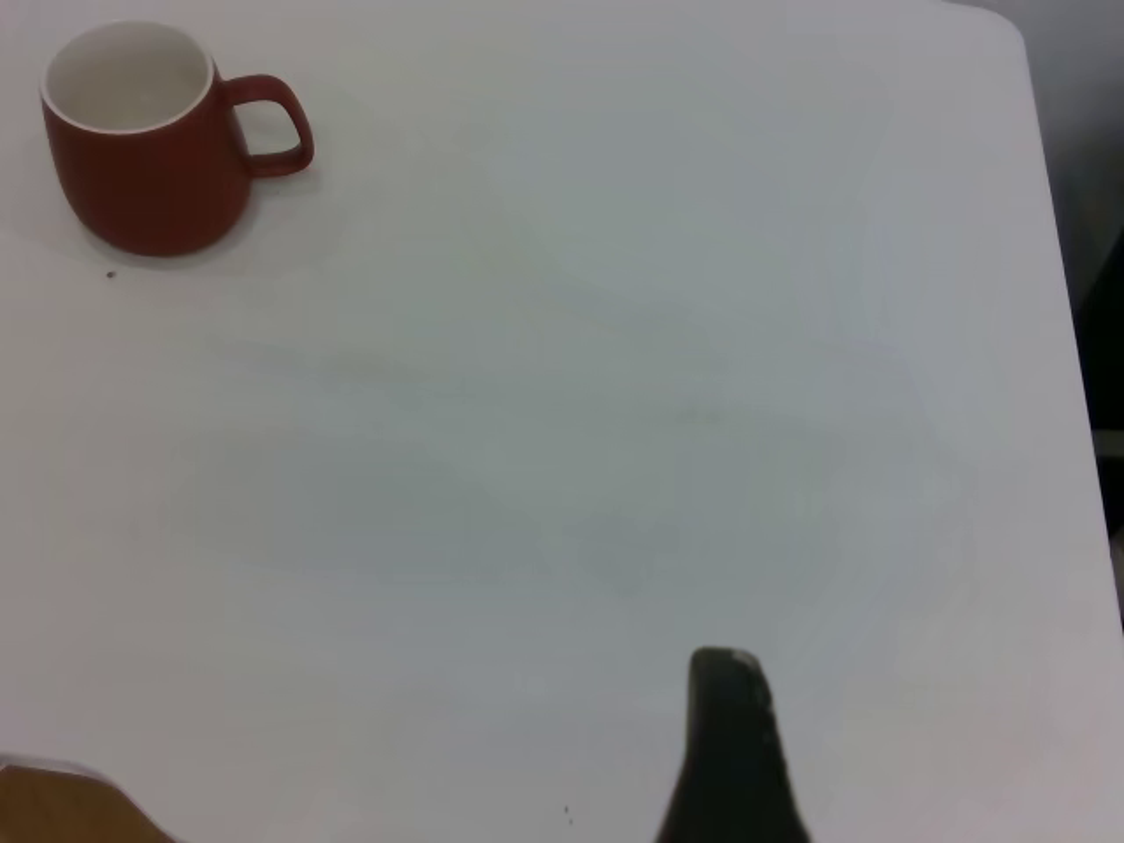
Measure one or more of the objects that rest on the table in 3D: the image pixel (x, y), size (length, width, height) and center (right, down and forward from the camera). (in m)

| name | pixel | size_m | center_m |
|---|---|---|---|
| red mug | [144, 137] | [0.113, 0.075, 0.093] | [-0.189, -0.136, 0.545] |

